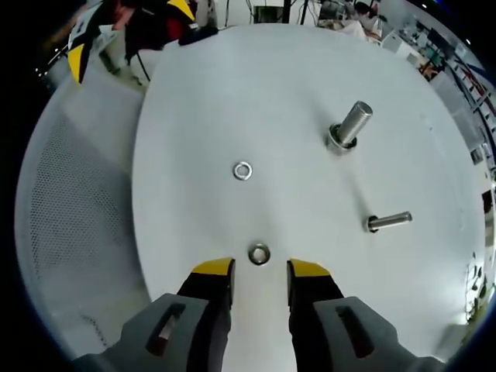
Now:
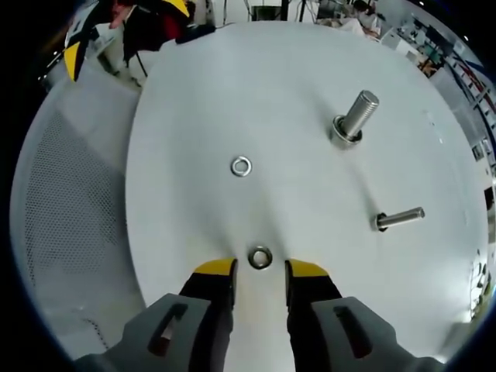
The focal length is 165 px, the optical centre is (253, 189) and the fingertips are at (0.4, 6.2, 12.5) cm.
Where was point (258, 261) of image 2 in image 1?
[257, 258]
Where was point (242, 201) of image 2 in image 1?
[243, 203]
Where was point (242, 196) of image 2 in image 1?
[243, 198]
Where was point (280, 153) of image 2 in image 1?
[278, 159]
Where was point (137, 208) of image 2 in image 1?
[143, 208]
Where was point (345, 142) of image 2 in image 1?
[339, 148]
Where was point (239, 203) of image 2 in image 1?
[240, 205]
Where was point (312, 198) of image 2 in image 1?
[308, 200]
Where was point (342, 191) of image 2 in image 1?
[336, 195]
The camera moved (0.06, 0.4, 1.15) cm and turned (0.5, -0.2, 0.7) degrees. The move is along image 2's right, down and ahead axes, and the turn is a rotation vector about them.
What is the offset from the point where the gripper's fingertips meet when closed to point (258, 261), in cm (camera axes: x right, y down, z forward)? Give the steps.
In image 1: (257, 258)
Lens distortion: small
Without the rotation = (257, 258) rotated by (-0.5, 0.2, -0.7) degrees = (258, 260)
Disparity in y = 260 − 261 = -1 px, too small to triangulate
Estimated depth ≈ 11.8 cm
Right of the camera ≈ 0.4 cm
Down from the camera ≈ 5.6 cm
From the fingertips = (right, down, depth) − fingertips = (0.4, 5.6, 11.8) − (0.4, 6.2, 12.5) = (0.0, -0.6, -0.7) cm
Between the fingers? yes
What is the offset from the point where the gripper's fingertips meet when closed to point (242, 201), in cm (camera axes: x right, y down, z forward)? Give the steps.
In image 1: (243, 203)
Lens distortion: small
Without the rotation = (243, 203) rotated by (-0.5, 0.2, -0.7) degrees = (244, 205)
Disparity in y = 205 − 201 = 4 px, too small to triangulate
Estimated depth ≈ 13.3 cm
Right of the camera = (x − centre x) × depth ÷ focal length = (242 − 253) × 13.3 ÷ 165 = -0.9 cm
Down from the camera = (y − centre y) × depth ÷ focal length = (201 − 189) × 13.3 ÷ 165 = 1.0 cm
From the fingertips = (right, down, depth) − fingertips = (-0.9, 1.0, 13.3) − (0.4, 6.2, 12.5) = (-1.3, -5.2, 0.8) cm
Between the fingers? no
